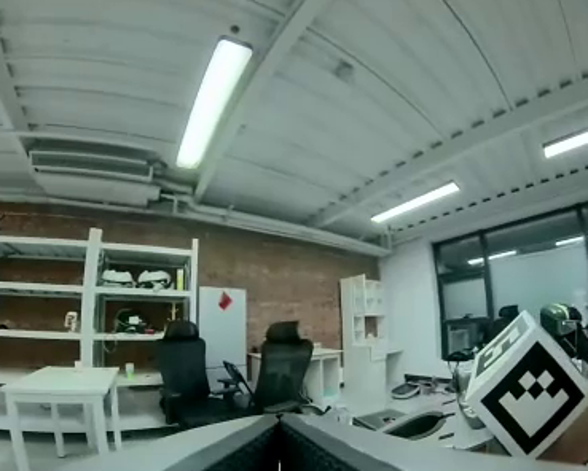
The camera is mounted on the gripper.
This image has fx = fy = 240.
[INFO] range to pixel (x=77, y=202): 2.36 meters
[INFO] pixel (x=257, y=236) range from camera: 3.74 meters
[INFO] range to pixel (x=405, y=296): 4.54 meters
[INFO] front-most of pixel (x=286, y=350), pixel (x=434, y=237): pixel (x=286, y=350)
